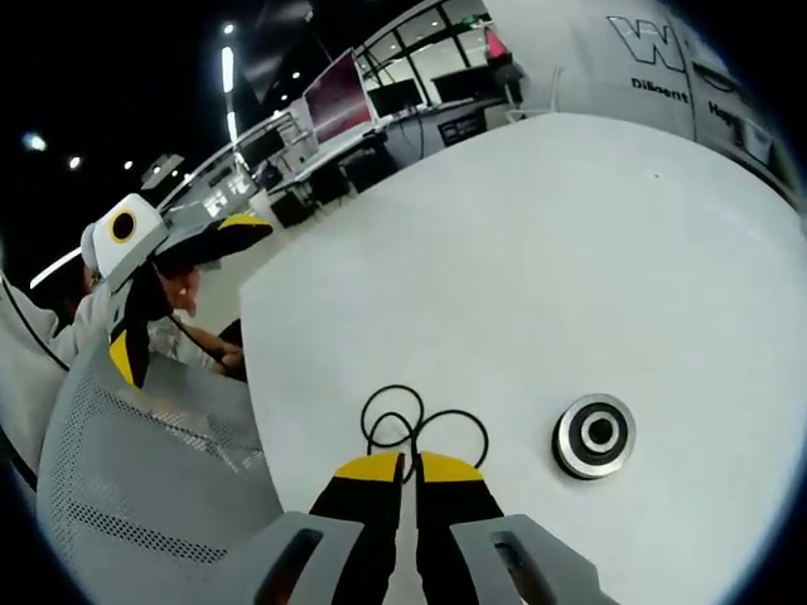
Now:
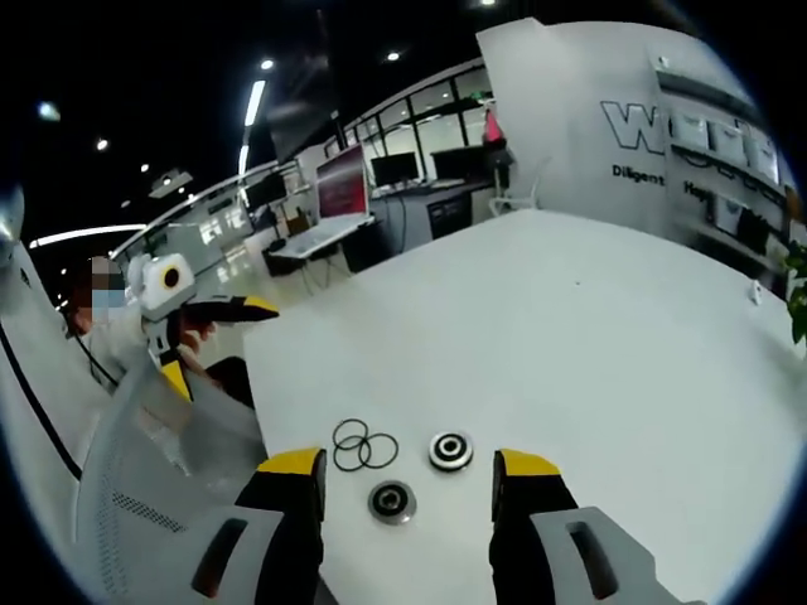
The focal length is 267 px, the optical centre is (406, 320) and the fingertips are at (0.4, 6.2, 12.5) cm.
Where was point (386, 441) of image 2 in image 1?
[464, 424]
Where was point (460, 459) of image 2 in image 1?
[617, 457]
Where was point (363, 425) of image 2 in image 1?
[415, 396]
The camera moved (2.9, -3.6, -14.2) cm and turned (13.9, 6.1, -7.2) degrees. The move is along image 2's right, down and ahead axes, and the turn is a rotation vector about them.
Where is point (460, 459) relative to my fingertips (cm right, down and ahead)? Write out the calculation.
Match in image 1: (617, 457)
Lens distortion: too large to triangulate
Estimated depth: about 21.5 cm
Right of the camera: about 4.9 cm
Down from the camera: about 12.6 cm
From the fingertips = (right, down, depth) - fingertips = (4.9, 12.6, 21.5) - (0.4, 6.2, 12.5) = (4.5, 6.4, 9.0) cm
Between the fingers? no
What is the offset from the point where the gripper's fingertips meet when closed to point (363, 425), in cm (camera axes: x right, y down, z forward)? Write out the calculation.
Match in image 1: (415, 396)
Lens distortion: too large to triangulate
Estimated depth: about 29.1 cm
Right of the camera: about -5.0 cm
Down from the camera: about 12.2 cm
From the fingertips = (right, down, depth) - fingertips = (-5.0, 12.2, 29.1) - (0.4, 6.2, 12.5) = (-5.4, 6.0, 16.6) cm
Between the fingers? no
